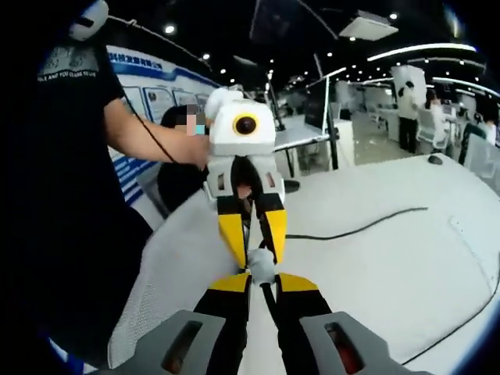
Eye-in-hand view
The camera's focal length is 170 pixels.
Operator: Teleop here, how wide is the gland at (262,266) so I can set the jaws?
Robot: Around 2.0 cm
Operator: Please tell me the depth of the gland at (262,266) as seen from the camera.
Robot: Around 11.3 cm
